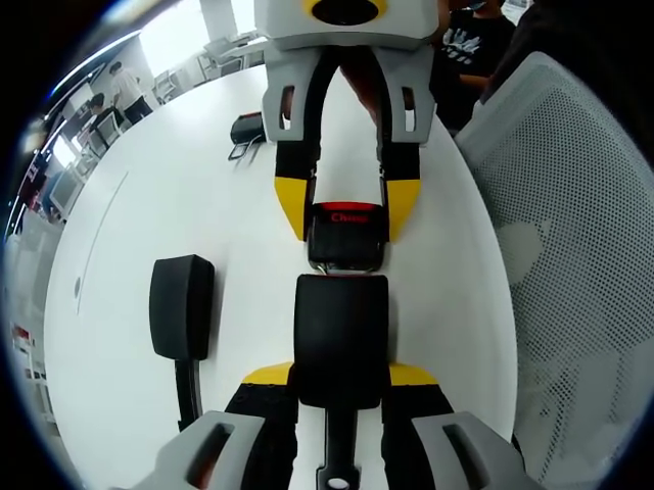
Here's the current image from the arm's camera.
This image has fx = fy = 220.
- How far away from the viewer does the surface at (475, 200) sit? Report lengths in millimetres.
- It's roughly 165 millimetres from the lens.
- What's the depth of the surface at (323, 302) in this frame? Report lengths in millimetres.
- 107 millimetres or so.
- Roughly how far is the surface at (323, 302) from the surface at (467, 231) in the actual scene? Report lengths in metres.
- Best guess: 0.130 metres.
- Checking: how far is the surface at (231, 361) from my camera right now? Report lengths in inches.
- Estimated at 4.9 inches.
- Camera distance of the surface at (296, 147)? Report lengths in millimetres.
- The camera is 110 millimetres from the surface at (296, 147).
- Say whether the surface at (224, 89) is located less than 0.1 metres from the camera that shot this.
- No
